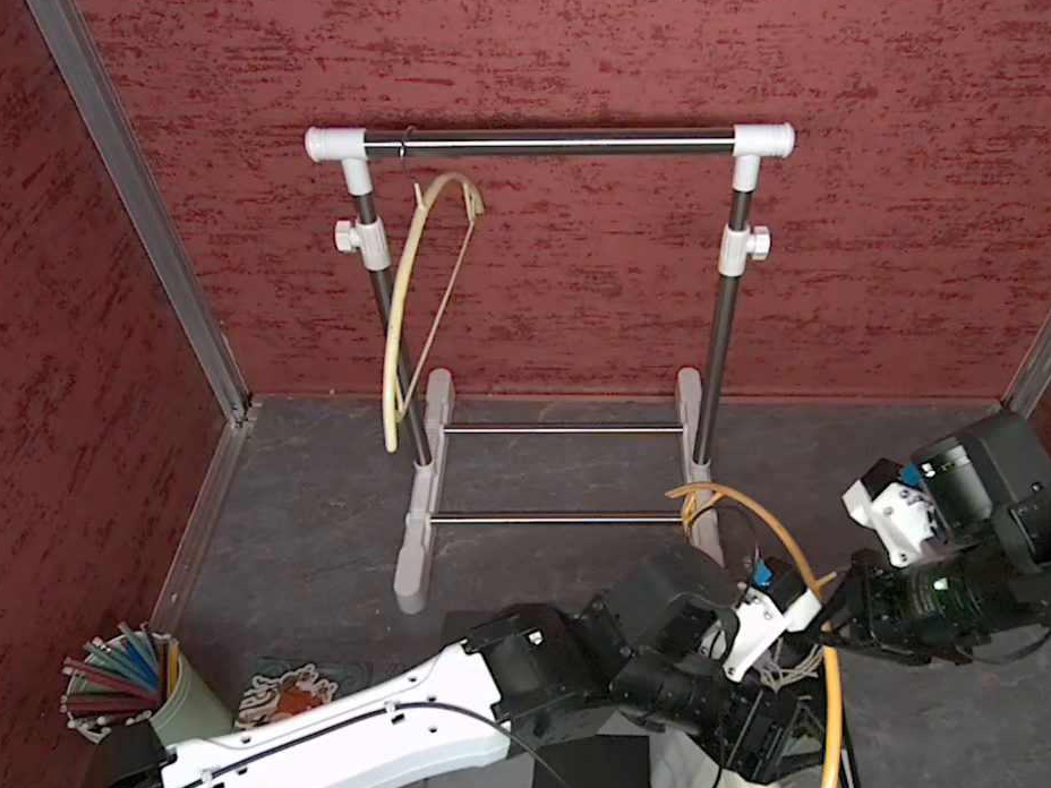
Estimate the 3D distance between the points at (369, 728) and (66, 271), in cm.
70.7
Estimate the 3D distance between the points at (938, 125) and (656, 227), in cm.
34.2
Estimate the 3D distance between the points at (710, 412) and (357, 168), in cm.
49.0
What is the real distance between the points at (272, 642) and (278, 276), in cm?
48.5
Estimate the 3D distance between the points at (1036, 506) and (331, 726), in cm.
41.5
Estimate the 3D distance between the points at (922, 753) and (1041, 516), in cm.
52.7
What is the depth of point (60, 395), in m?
0.864
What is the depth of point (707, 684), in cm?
57.5
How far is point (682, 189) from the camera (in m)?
0.999
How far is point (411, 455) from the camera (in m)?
1.066
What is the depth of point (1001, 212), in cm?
102.7
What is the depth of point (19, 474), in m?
0.801
